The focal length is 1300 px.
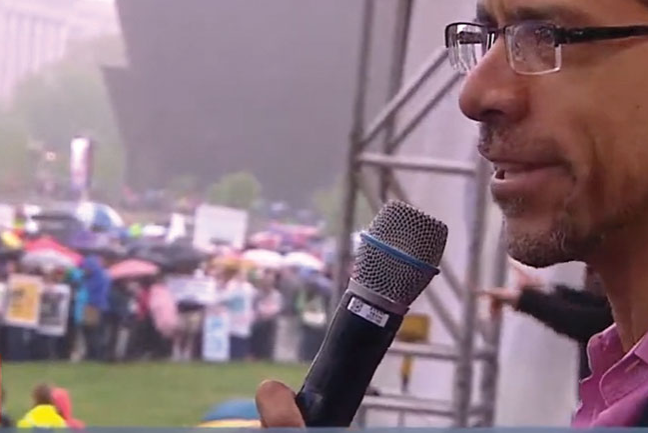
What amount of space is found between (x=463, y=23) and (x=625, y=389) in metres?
0.32

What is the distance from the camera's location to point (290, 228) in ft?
31.1

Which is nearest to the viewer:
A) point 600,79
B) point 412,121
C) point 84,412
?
point 600,79

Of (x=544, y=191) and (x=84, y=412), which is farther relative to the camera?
(x=84, y=412)

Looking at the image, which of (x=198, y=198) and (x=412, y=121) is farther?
(x=198, y=198)

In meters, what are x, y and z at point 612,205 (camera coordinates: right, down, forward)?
(0.19, -0.01, 0.88)

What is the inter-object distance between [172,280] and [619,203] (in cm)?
904

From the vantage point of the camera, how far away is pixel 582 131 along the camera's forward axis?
0.88 metres

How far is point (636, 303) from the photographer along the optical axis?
915mm

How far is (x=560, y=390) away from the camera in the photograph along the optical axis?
351cm

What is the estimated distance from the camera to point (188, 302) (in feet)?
32.8

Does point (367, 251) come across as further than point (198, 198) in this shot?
No

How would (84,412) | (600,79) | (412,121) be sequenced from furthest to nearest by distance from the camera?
(84,412)
(412,121)
(600,79)

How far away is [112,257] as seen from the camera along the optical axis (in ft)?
31.9

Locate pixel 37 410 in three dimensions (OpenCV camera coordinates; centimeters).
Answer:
(-98, 67, 447)

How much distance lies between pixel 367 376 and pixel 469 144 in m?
3.52

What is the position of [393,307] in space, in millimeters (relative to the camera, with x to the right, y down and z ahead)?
(48, 62, 898)

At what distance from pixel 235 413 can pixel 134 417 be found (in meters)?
4.83

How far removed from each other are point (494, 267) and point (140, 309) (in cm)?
622

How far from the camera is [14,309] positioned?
987 cm

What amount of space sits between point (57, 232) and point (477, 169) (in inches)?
235

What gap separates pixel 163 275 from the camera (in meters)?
9.80

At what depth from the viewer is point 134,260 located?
385 inches
